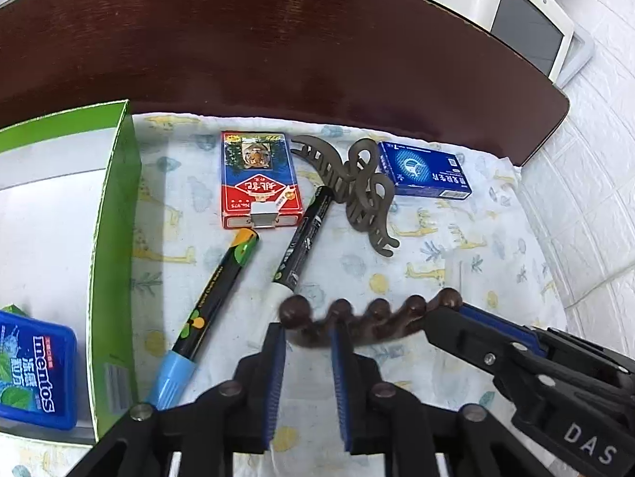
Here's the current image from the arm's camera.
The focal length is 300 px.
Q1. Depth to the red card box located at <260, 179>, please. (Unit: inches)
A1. 8.3 in

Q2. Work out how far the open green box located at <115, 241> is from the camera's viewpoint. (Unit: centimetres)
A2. 13.8 cm

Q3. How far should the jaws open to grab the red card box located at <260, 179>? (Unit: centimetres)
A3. 5.6 cm

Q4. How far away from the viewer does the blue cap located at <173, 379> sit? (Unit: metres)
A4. 0.143 m

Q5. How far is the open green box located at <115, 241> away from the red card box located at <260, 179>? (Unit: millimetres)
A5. 113 mm

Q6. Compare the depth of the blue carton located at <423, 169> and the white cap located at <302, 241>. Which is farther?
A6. the blue carton

